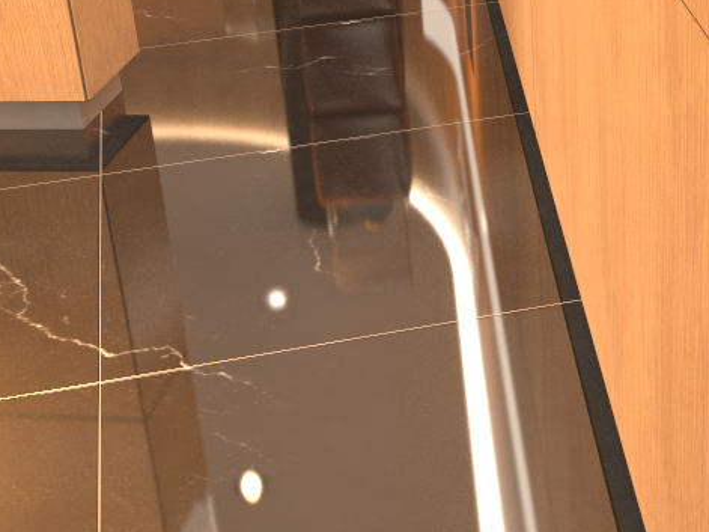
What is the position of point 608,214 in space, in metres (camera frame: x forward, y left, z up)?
(2.00, -0.38, 0.08)

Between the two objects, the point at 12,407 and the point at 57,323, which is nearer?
the point at 12,407

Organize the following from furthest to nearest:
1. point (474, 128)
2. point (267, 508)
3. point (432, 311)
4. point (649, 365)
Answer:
point (474, 128), point (432, 311), point (267, 508), point (649, 365)

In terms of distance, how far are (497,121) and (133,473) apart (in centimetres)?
162

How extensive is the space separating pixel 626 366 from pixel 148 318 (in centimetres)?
116

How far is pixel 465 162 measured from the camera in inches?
130

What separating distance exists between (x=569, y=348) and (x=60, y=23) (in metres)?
1.75

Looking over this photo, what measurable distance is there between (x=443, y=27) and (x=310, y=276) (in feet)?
5.42

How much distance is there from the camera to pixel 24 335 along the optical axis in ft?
9.02

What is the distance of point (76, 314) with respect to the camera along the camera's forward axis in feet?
9.21

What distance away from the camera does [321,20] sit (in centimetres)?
444

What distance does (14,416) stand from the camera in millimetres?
2490

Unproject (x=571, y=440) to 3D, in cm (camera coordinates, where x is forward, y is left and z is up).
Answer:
(226, -37, -29)

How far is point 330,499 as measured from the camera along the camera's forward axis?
7.18ft

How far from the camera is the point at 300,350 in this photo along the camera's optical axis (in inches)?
102

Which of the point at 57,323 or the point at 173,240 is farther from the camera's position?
the point at 173,240

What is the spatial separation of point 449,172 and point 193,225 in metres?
0.64

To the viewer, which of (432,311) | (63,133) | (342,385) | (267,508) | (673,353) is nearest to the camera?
(673,353)

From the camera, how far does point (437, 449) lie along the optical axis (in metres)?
2.28

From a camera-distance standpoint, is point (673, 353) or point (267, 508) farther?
point (267, 508)

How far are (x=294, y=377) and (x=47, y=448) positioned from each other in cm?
46

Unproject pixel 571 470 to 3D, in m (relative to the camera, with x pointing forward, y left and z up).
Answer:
(2.19, -0.35, -0.33)

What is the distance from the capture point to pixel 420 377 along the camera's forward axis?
8.13 ft
